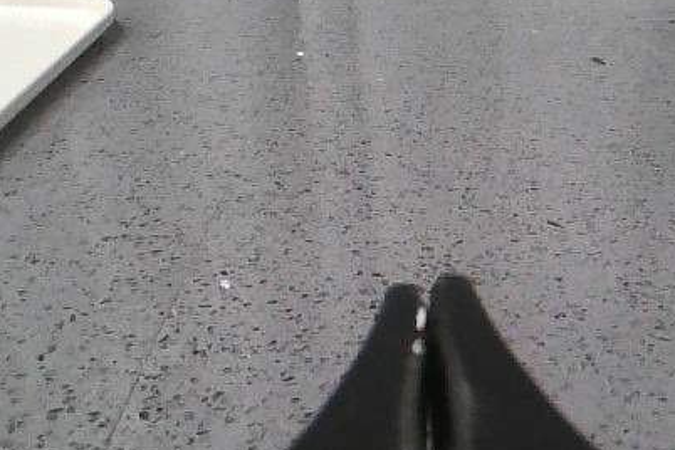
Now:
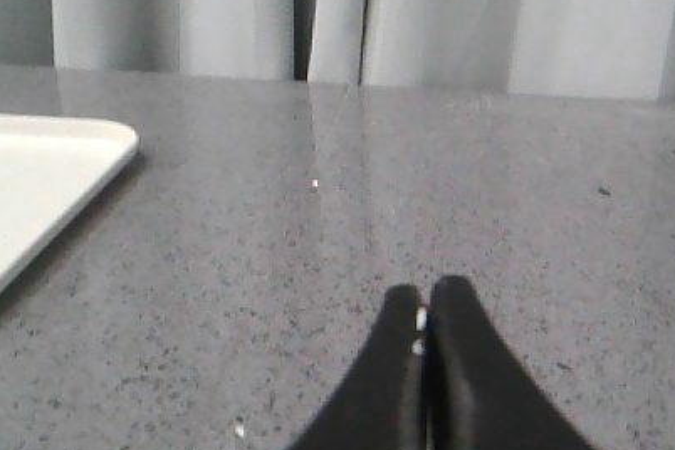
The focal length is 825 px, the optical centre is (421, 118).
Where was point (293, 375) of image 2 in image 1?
[278, 232]
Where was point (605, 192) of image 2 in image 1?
[599, 61]
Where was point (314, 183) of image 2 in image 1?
[300, 53]
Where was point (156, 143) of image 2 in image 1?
[134, 13]
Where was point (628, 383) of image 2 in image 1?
[619, 239]
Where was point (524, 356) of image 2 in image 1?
[514, 214]
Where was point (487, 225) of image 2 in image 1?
[478, 93]
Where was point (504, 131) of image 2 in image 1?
[496, 4]
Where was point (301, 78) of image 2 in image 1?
out of view
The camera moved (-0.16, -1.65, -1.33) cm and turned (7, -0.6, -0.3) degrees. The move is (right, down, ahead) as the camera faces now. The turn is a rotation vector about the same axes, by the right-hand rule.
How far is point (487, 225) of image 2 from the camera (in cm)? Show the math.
Match in image 1: (478, 93)
Lens distortion: small
Corrected for the turn = (478, 93) rotated by (-7, 0.6, 0.3) degrees = (487, 194)
Disparity in y = 194 - 225 = -31 px
Pixels from centre = 194 - 118 = 76 px
Depth = (focal length * move down - pixels from centre * move ahead) / disparity = (825 * (-1.65) - 76 * (-1.33)) / (-31) = (-1361.25 - (-101.08)) / (-31) = -1260.17 / (-31) = 40.7 cm
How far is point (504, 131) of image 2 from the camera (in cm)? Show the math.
Match in image 1: (496, 4)
Lens distortion: small
Corrected for the turn = (496, 4) rotated by (-7, 0.6, 0.3) degrees = (504, 106)
Disparity in y = 106 - 131 = -25 px
Pixels from centre = 106 - 118 = -12 px
Depth = (focal length * move down - pixels from centre * move ahead) / disparity = (825 * (-1.65) - (-12) * (-1.33)) / (-25) = (-1361.25 - 15.96) / (-25) = -1377.21 / (-25) = 55.1 cm
